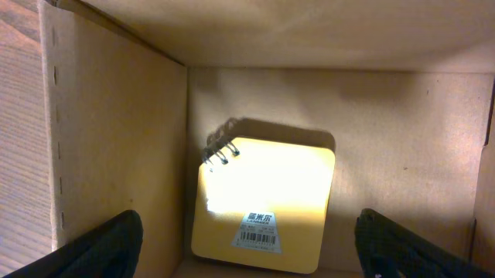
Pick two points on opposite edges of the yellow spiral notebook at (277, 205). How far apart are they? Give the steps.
True size ≈ 7.7 cm
Endpoints: (197, 194), (325, 212)
Apparent size = √((325 − 197)² + (212 − 194)²) = 129 px
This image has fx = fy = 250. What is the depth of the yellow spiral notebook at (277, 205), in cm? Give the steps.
Distance from the camera = focal length × true size / apparent size = 250 × 7.7 / 129 = 14.9 cm
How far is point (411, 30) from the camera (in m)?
0.09
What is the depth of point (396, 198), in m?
0.16
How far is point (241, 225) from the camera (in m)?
0.15
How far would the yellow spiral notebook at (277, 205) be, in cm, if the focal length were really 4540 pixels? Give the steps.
Distance from the camera = focal length × true size / apparent size = 4540 × 7.7 / 129 = 271.0 cm
